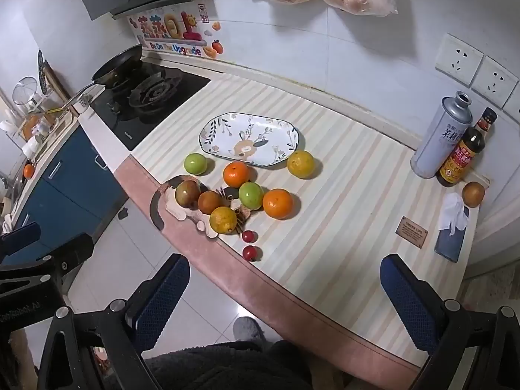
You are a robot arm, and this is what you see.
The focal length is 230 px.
In a horizontally mirrored copy of this shot, the phone sits on which side of the yellow-green fruit at 223,219, right or left?
Answer: left
Would panning the wrist camera slightly right bring the phone nearer the image centre?
Answer: yes
Is a right pan the correct fix for the sauce bottle at 461,157 being off-centre?
Answer: yes
To push the yellow-green fruit at 223,219 toward the sauce bottle at 461,157, should I put my hand on the right or left side of the yellow-green fruit at 223,219, as seen from the camera?
Answer: left
